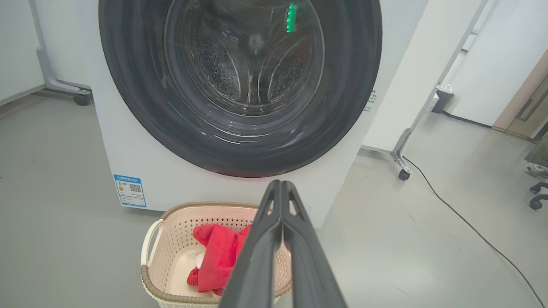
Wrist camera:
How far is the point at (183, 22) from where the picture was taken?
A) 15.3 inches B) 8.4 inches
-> A) 15.3 inches
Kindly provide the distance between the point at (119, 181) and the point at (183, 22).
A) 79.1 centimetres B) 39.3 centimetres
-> B) 39.3 centimetres
